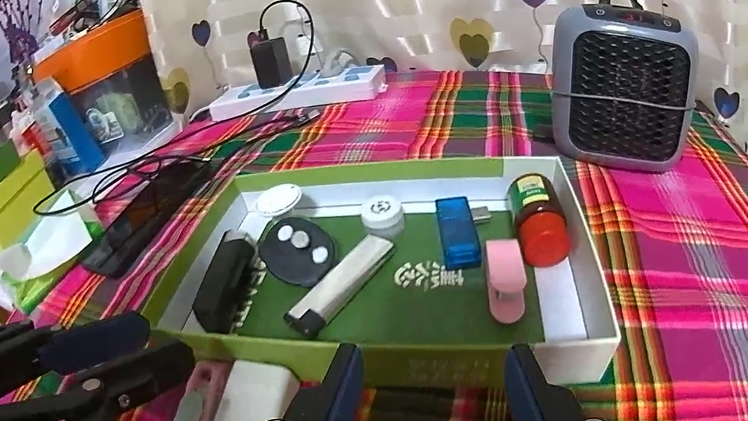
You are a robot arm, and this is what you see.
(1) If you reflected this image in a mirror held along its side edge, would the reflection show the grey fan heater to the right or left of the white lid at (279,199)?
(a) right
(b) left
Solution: b
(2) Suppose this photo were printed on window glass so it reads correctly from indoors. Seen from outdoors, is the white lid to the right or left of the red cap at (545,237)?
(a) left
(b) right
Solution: b
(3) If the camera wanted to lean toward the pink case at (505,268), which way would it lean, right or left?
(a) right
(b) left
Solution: a
